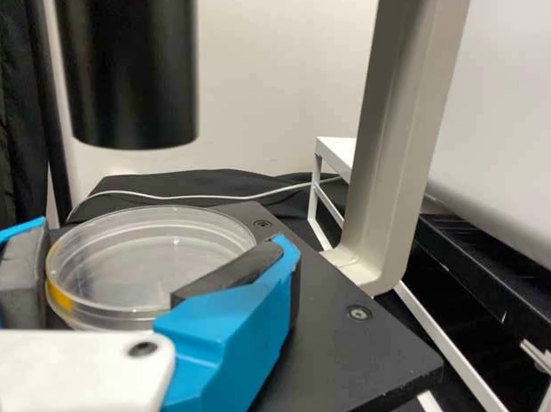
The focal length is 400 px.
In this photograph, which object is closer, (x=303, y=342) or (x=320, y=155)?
(x=303, y=342)

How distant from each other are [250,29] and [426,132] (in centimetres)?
66.9

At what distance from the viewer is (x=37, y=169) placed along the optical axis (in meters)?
0.782

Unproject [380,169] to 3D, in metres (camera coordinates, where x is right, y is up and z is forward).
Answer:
(0.057, 0.020, 0.217)

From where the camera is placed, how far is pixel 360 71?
0.868 m

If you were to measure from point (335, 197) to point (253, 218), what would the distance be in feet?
1.328

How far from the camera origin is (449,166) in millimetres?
316

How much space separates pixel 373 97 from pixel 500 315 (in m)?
0.166

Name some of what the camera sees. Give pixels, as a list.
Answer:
- black cylinder (131,74)

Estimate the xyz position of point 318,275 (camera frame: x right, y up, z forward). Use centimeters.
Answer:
(2.3, -3.6, 21.0)

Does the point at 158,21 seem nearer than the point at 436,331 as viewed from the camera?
Yes

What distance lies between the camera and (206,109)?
817 millimetres

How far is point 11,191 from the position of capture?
2.576 ft

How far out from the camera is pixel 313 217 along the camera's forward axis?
0.692 metres

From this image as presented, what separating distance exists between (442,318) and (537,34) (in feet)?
0.757

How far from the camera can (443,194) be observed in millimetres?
327

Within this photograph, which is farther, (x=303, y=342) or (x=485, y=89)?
(x=485, y=89)

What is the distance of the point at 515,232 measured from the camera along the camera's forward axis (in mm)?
261
